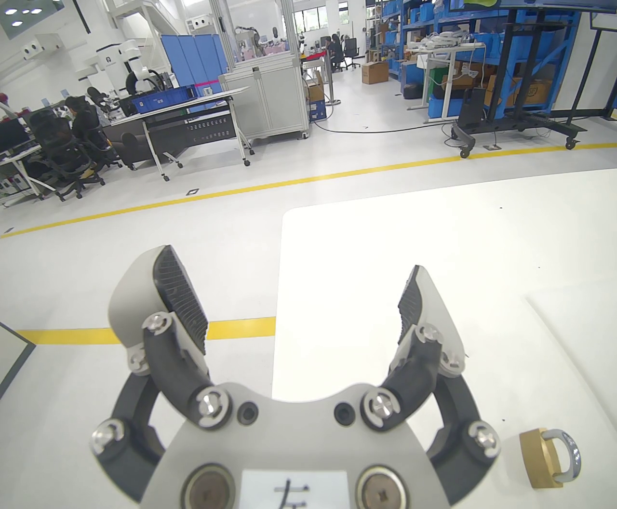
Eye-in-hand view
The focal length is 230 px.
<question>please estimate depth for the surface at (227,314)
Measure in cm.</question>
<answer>125.0 centimetres.</answer>
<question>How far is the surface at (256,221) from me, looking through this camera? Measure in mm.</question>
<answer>1835 millimetres.</answer>
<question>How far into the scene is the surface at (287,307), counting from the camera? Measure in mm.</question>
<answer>337 millimetres.</answer>
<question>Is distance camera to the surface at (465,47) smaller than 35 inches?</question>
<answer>No.</answer>
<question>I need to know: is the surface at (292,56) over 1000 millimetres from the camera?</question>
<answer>Yes.</answer>
